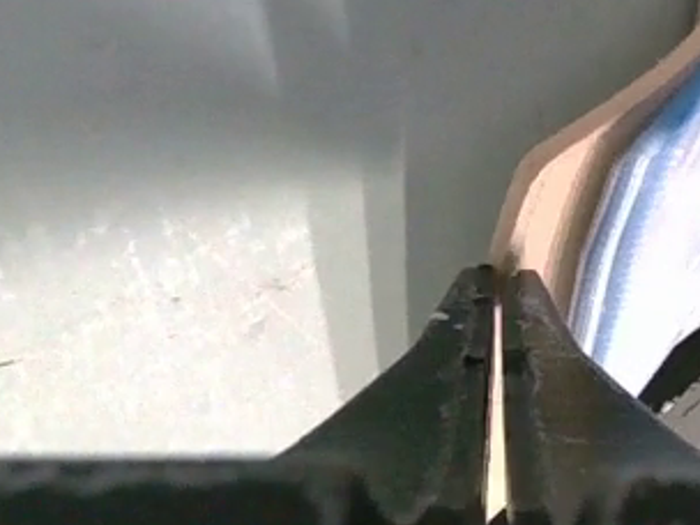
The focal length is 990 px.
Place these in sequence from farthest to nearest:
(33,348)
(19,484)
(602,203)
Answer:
(602,203), (33,348), (19,484)

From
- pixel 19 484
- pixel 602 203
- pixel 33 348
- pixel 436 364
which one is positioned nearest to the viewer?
pixel 19 484

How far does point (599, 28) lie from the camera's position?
0.164 metres

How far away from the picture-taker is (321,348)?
0.166 m

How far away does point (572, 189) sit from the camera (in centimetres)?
15.9

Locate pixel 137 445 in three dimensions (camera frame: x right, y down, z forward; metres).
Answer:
(-0.030, 0.026, 0.153)

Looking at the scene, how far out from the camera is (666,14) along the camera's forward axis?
0.174 meters

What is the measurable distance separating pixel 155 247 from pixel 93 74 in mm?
27

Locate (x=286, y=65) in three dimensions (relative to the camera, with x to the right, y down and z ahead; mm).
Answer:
(-8, -26, 129)

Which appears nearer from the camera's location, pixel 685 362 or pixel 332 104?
pixel 332 104

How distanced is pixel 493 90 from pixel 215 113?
5.0 cm

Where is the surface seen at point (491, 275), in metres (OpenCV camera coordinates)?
(0.021, 0.002, 0.146)

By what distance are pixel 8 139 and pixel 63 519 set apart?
0.084 metres

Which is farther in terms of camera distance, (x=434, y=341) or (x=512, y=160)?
(x=512, y=160)

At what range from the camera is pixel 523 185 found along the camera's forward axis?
5.95 inches

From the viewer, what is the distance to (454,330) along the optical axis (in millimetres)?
117

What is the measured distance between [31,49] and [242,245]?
0.044 meters

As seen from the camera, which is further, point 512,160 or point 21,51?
point 512,160

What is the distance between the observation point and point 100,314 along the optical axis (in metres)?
0.134

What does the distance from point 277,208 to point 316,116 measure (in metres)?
0.015

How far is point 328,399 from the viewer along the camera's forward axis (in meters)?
0.175

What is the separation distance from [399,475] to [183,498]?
0.145 feet

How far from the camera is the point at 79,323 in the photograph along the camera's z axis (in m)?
0.133
